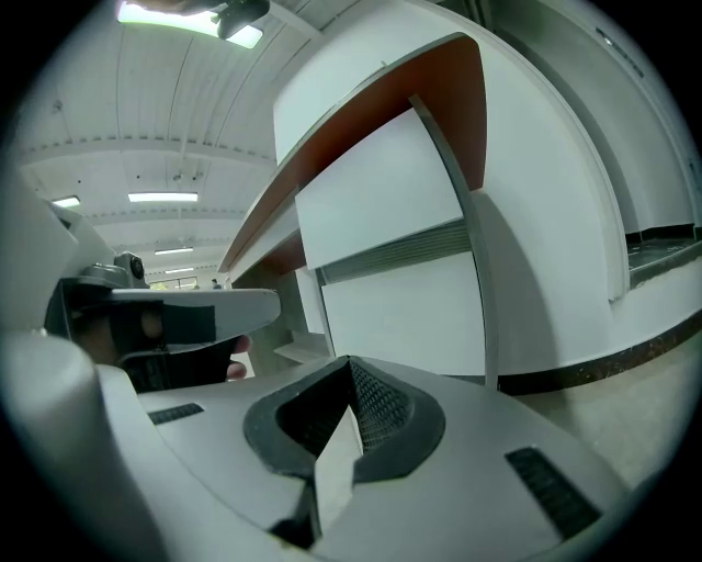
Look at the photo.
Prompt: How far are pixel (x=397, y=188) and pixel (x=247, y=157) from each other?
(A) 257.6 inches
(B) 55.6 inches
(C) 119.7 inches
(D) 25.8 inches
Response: C

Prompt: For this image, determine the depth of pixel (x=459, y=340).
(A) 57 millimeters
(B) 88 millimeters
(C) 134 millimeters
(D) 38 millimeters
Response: C

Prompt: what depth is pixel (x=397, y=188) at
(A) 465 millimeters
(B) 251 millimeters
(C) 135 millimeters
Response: C

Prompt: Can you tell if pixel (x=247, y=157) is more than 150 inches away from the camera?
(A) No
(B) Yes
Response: A

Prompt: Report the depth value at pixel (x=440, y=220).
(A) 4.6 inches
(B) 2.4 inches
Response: A

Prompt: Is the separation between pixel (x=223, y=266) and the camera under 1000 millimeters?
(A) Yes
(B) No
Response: A

